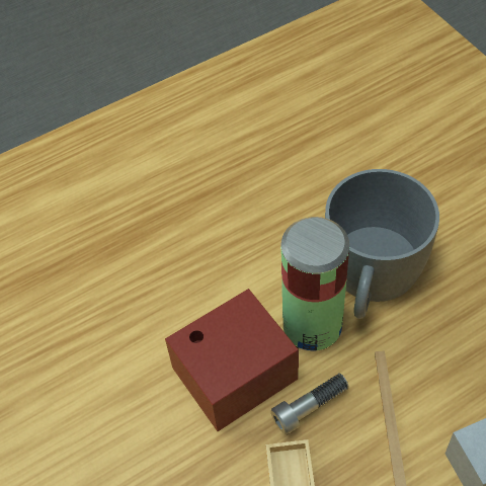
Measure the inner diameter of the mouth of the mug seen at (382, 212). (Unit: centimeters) 9
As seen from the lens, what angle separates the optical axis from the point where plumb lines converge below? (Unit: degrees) 35
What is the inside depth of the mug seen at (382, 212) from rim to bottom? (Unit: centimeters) 7
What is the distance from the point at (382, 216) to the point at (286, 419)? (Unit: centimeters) 23
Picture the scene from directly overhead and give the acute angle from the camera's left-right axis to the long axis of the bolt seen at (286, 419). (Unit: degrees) 32
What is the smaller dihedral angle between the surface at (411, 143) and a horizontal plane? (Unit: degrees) 0
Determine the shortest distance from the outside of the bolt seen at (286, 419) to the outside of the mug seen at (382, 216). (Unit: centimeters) 5
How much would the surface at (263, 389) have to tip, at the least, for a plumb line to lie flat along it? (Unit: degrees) 0
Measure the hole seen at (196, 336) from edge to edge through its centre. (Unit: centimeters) 1
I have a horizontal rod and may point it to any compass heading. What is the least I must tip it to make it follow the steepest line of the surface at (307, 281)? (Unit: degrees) 90
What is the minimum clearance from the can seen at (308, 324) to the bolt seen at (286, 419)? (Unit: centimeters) 3
